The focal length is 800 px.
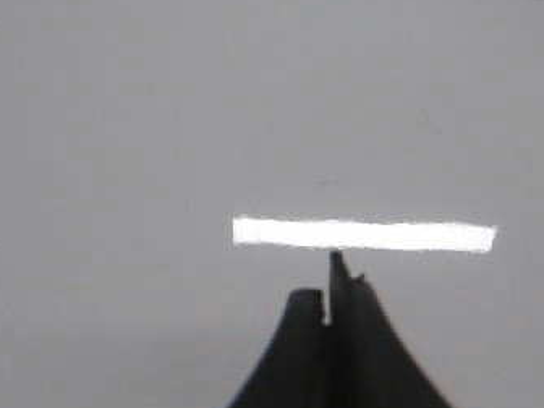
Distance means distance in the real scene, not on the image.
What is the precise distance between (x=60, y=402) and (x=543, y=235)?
21.2 centimetres

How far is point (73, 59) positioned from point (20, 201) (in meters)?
0.066

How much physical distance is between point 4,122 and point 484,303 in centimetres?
22.1

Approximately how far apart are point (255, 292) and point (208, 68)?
0.100m

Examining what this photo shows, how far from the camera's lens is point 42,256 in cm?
34.8

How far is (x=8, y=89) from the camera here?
1.168 ft

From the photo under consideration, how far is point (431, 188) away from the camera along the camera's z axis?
343mm

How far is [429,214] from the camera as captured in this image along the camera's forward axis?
0.342 m

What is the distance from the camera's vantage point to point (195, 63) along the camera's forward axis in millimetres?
353

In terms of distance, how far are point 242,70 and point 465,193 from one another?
112mm

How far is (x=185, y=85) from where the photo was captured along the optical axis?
353 millimetres

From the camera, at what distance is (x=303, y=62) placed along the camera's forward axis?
35.1 cm

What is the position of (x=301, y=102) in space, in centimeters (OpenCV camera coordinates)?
(1.3, -4.5, 34.9)

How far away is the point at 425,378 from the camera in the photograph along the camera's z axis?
0.292 feet

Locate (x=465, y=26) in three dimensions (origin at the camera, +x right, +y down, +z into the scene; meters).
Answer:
(0.087, -0.080, 0.349)

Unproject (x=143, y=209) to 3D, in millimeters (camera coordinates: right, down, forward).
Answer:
(-55, 2, 348)

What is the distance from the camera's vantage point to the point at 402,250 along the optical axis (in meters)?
0.341

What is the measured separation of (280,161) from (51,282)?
4.29 inches
